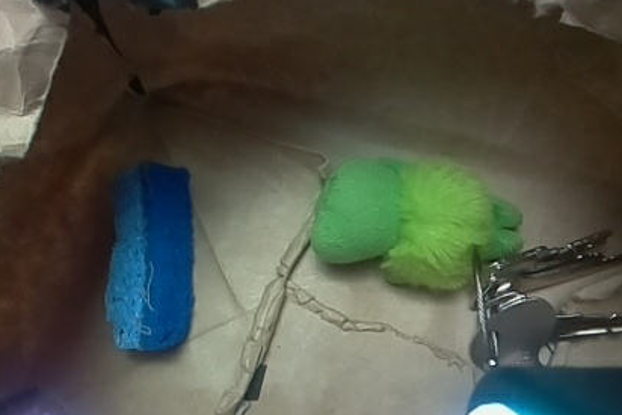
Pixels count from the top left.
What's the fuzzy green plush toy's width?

Around 41 mm

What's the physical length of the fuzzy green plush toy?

Around 74 mm

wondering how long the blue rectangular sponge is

Around 67 mm

